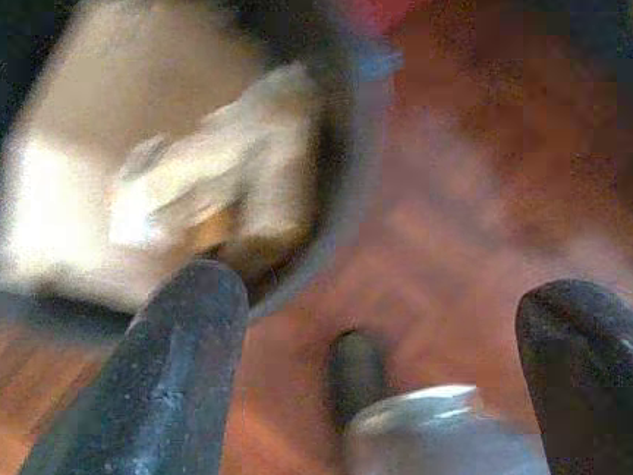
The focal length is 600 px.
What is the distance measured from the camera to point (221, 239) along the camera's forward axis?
1.432 ft

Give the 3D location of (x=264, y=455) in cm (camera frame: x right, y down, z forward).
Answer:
(-5.7, 23.6, 62.5)

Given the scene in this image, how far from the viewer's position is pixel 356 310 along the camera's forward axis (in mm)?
645

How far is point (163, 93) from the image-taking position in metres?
0.45

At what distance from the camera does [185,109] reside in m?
0.45

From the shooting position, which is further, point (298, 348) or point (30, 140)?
point (298, 348)

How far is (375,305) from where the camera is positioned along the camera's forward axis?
64.5 cm

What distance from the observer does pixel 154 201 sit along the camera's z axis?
435 mm

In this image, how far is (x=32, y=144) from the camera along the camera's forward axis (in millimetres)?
413

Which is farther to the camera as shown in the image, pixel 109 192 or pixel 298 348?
pixel 298 348

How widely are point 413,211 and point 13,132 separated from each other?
399 mm

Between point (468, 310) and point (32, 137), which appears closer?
point (32, 137)

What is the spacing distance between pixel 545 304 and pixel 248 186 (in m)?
0.36

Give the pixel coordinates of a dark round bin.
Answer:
[336,107]

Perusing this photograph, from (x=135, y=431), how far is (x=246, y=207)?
0.38 m

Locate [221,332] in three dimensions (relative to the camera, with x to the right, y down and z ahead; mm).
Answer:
(-13, 13, 82)

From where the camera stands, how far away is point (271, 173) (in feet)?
1.42
